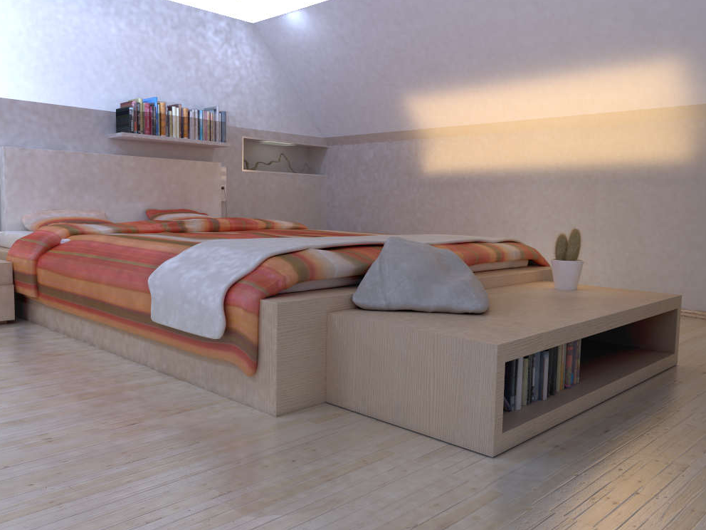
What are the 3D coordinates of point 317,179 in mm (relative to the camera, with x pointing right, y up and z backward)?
(-341, 823, -6103)

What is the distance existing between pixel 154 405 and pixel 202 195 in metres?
3.25

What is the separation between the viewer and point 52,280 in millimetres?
3071

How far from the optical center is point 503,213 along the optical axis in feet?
16.0

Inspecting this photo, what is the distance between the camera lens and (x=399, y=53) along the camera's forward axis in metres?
4.80

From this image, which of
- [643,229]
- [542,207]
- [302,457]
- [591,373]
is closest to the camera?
[302,457]

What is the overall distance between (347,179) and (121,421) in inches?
171

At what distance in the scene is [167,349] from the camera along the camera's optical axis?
2406 millimetres

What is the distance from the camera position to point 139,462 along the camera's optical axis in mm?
1597

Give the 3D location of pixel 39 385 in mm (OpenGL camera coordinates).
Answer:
(-1119, -428, -2247)

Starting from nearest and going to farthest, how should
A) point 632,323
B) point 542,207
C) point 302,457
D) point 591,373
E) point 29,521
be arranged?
point 29,521, point 302,457, point 591,373, point 632,323, point 542,207

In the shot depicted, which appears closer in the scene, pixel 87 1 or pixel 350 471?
pixel 350 471

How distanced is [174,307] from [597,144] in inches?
129

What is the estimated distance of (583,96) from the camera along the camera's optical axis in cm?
422

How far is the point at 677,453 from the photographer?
1.74 metres

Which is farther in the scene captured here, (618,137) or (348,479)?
(618,137)

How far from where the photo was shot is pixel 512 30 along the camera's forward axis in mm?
4136

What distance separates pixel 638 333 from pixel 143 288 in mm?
2126

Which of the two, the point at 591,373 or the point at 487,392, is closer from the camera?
the point at 487,392

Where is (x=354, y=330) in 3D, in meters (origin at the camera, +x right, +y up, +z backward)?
(0.01, -0.21, -2.01)

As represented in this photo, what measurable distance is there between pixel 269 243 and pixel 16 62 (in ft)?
9.43

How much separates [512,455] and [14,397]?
1613 millimetres

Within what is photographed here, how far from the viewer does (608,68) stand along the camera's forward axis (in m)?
3.97
